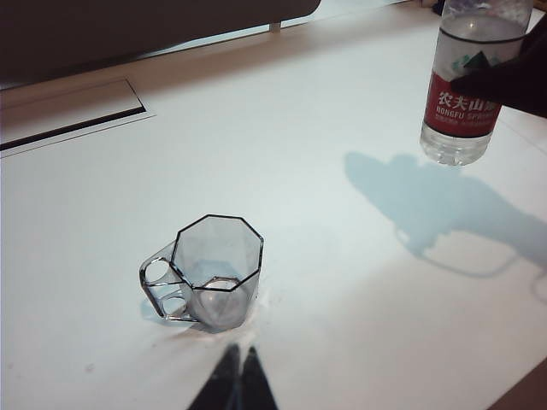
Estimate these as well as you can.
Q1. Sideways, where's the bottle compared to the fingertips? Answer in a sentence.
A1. The left/right displacement of the bottle relative to the tool tip is 15.9 centimeters to the right.

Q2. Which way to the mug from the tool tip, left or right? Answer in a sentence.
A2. From the hand's current position, the mug is to the left.

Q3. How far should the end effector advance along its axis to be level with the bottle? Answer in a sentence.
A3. In the gripper's forward direction, the gap from the tips to the bottle measures 26.6 centimeters.

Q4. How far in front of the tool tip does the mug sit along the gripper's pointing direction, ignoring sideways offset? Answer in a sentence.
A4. To be level with the mug, the gripper must still advance 27.0 centimeters.

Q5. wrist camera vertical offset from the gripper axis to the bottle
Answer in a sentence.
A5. According to the wrist camera, the bottle sits relative to the claw's center line at 0.3 centimeters up.

